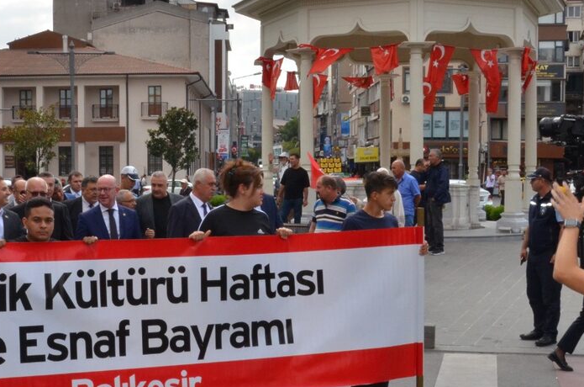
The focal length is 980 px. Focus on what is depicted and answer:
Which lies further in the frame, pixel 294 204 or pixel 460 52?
pixel 460 52

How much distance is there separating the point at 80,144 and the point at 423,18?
46666 millimetres

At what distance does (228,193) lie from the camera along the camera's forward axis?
7206 millimetres

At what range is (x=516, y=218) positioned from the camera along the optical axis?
1087 inches

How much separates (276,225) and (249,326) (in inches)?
487

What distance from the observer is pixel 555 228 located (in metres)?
10.7

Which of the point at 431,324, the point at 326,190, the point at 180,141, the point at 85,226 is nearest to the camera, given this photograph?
the point at 326,190

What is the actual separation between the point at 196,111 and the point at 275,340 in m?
70.9

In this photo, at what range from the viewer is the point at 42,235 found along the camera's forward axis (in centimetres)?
619

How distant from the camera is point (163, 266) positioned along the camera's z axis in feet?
21.1

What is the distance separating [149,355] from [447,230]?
21295mm

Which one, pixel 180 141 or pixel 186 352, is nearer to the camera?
pixel 186 352

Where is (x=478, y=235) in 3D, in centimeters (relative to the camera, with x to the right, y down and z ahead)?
(479, 108, 2587)

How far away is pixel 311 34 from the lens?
1046 inches

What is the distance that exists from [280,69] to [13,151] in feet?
124

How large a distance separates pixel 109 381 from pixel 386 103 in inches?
1024

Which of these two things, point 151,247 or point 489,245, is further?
point 489,245

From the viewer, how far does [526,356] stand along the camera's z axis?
10467 millimetres

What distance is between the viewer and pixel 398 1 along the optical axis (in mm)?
26046

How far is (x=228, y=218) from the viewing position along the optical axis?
22.8ft

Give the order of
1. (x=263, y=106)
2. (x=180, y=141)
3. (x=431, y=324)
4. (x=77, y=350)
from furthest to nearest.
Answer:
(x=180, y=141)
(x=263, y=106)
(x=431, y=324)
(x=77, y=350)

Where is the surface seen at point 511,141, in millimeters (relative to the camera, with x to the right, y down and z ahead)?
(6153, -1445, 28425)

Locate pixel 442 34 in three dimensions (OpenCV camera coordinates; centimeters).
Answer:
(432, -457, 2908)
